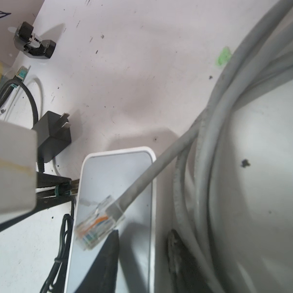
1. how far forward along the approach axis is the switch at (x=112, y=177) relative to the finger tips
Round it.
Around 3 cm forward.
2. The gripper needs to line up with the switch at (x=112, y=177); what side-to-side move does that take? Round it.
Around 2 cm to the left.
